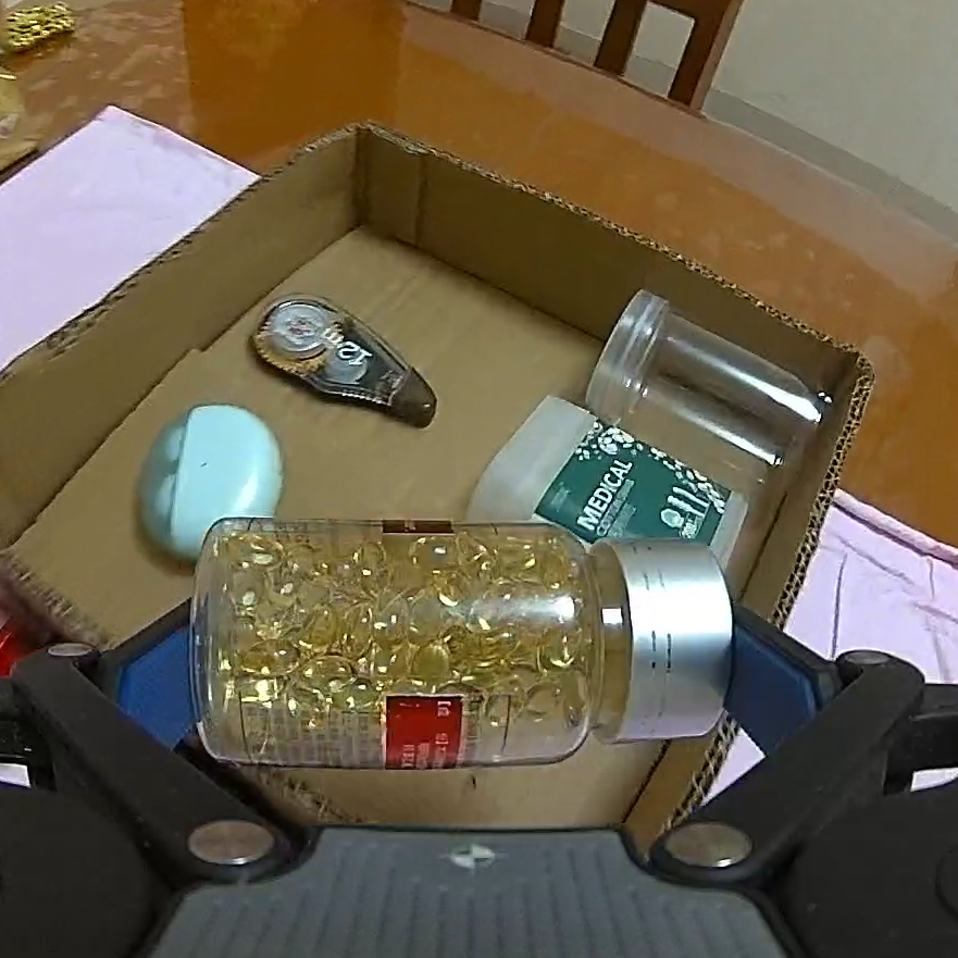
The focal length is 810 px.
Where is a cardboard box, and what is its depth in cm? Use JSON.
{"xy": [390, 198], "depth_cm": 37.0}
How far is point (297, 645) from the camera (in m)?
0.11
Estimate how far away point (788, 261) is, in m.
0.44
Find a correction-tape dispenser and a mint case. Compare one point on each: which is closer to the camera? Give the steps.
Correction-tape dispenser: at (341, 361), depth ≈ 32.2 cm
Mint case: at (211, 486), depth ≈ 26.7 cm
Comparison: 26.7 < 32.2
Closer to the camera: mint case
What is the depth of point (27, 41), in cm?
50.1
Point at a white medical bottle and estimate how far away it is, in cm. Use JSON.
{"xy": [613, 497], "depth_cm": 25.3}
